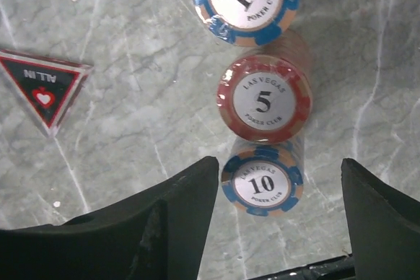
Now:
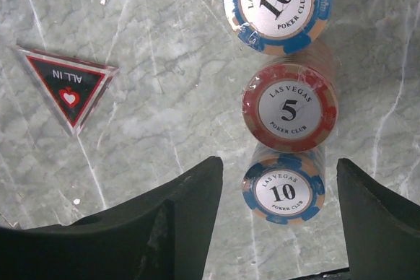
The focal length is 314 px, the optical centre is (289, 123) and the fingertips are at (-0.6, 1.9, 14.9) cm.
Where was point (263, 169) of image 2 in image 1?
[240, 162]
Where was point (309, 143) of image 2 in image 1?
[284, 134]
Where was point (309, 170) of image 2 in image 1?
[287, 161]
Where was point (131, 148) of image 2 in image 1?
[111, 147]
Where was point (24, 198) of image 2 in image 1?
[1, 202]
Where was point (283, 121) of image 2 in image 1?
[258, 113]
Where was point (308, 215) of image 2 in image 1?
[288, 206]
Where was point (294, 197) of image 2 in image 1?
[272, 188]
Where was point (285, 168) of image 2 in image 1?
[263, 159]
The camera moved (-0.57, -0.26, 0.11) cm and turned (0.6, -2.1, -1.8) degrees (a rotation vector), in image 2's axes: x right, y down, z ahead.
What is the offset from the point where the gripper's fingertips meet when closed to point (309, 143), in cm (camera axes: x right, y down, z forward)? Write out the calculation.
Same point in image 1: (284, 134)
Lens distortion: small
Without the rotation = (284, 134) rotated by (-0.6, 2.1, 1.8) degrees = (295, 137)
Parallax in x = 295 − 309 = -14 px
Pixels from centre = 295 − 289 = 6 px
Depth = (focal length × move right − pixels from centre × move ahead) / parallax = (314 × (-0.57) − 6 × 0.11) / (-14) = (-178.98 − 0.66) / (-14) = -179.64 / (-14) = 12.8 cm
Right of the camera = (x − centre x) × depth / focal length = (309 − 289) × 12.8 / 314 = 0.8 cm
Down from the camera = (y − centre y) × depth / focal length = (143 − 123) × 12.8 / 314 = 0.8 cm
From the fingertips = (right, down, depth) − fingertips = (0.8, 0.8, 12.8) − (-0.6, 1.9, 14.9) = (1.4, -1.1, -2.1) cm
Between the fingers? no
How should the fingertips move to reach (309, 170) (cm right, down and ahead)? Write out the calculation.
Same point in image 1: (287, 161)
Lens distortion: small
Without the rotation = (287, 161) rotated by (-0.6, 2.1, 1.8) degrees = (297, 164)
Parallax in x = 297 − 309 = -12 px
Pixels from centre = 297 − 289 = 8 px
Depth = (focal length × move right − pixels from centre × move ahead) / parallax = (314 × (-0.57) − 8 × 0.11) / (-12) = (-178.98 − 0.88) / (-12) = -179.86 / (-12) = 15.0 cm
Right of the camera = (x − centre x) × depth / focal length = (309 − 289) × 15.0 / 314 = 1.0 cm
Down from the camera = (y − centre y) × depth / focal length = (170 − 123) × 15.0 / 314 = 2.2 cm
From the fingertips = (right, down, depth) − fingertips = (1.0, 2.2, 15.0) − (-0.6, 1.9, 14.9) = (1.6, 0.3, 0.1) cm
Between the fingers? yes
